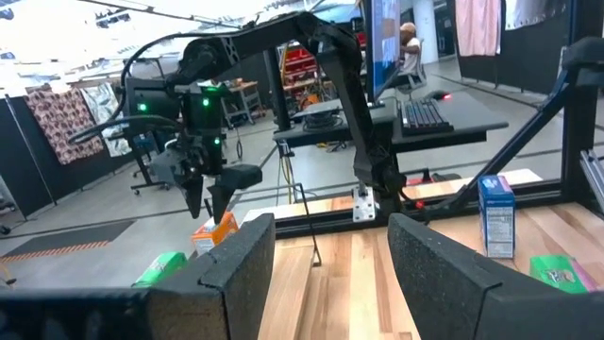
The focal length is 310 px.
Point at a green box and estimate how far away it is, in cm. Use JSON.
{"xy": [171, 261], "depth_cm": 43.2}
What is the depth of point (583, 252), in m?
0.482
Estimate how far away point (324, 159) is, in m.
3.816
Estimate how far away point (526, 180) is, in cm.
69.5
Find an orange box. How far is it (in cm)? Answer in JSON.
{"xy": [210, 234], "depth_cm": 49.0}
